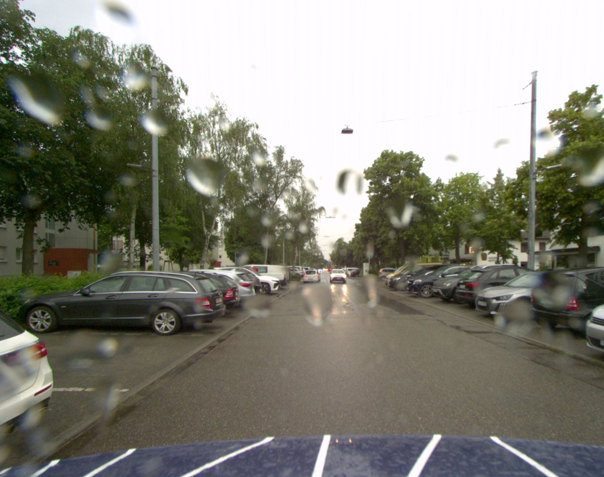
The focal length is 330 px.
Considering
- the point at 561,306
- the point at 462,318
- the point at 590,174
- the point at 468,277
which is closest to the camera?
the point at 561,306

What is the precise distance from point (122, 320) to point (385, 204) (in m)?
27.2

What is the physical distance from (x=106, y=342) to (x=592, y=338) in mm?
9650

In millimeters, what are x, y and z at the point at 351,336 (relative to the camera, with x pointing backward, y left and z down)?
(-7720, -1226, 2408)

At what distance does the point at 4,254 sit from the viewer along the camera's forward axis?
27.2m

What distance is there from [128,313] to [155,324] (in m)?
0.64

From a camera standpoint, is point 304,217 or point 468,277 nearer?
point 468,277

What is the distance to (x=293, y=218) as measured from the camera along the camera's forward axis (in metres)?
39.4

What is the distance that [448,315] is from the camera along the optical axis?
11297mm

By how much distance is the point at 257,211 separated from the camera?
118 feet

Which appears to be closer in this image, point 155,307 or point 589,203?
point 155,307

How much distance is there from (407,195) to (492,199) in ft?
23.4

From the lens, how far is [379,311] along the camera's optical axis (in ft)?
39.5

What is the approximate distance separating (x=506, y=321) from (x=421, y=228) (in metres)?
20.6

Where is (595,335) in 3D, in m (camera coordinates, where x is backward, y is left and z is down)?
(-5.00, -4.98, 1.64)

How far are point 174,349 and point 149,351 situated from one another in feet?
1.49

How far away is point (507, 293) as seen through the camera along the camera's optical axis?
9408mm

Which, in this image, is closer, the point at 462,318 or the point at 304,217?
the point at 462,318

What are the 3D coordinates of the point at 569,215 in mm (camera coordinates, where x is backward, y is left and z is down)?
(-15815, -13710, -1165)

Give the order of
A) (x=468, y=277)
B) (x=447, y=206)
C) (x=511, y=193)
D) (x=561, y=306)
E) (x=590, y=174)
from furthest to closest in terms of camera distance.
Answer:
1. (x=447, y=206)
2. (x=511, y=193)
3. (x=590, y=174)
4. (x=468, y=277)
5. (x=561, y=306)

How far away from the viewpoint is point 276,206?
133 ft

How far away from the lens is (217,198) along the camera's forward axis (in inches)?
1162

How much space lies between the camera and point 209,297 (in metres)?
8.69
